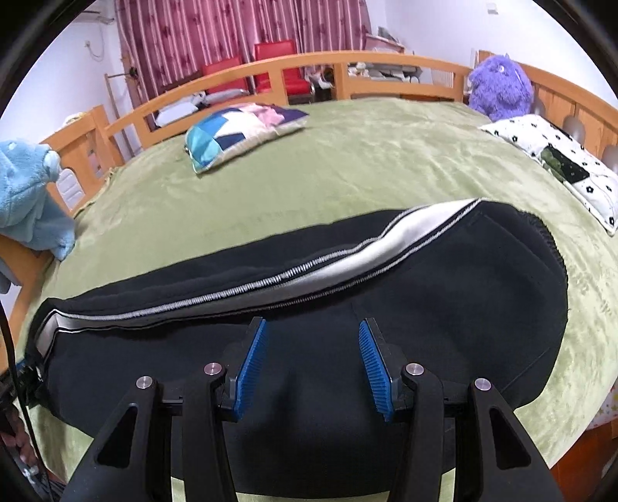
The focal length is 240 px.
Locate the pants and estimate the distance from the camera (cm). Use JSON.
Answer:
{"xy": [464, 290], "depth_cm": 17.9}

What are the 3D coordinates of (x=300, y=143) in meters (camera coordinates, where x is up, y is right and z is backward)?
(0.313, -0.035, -0.565)

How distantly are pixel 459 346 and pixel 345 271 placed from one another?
0.115m

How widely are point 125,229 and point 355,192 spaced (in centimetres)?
51.1

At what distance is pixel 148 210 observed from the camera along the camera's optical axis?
0.454 meters

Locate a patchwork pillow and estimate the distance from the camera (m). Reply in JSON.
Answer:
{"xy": [240, 131], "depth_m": 0.524}

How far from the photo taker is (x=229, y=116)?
543 millimetres

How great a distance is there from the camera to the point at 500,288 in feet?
0.530

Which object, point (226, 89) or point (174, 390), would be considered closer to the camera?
point (174, 390)

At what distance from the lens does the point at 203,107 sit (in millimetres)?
1410

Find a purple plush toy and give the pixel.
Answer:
(498, 89)

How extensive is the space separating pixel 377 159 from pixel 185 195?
427 millimetres

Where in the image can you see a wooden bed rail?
(348, 73)

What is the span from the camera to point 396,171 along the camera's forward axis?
421 mm

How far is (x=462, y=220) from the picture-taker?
0.680ft

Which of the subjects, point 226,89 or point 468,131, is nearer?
point 468,131

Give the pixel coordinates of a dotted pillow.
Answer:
[560, 162]

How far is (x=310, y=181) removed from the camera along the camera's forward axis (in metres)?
0.419

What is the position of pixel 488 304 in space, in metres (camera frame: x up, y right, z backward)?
(-0.035, 0.148, -0.161)

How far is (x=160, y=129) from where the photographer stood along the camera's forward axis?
2.571ft

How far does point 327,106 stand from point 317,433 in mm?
991

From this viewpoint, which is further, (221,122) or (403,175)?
(221,122)
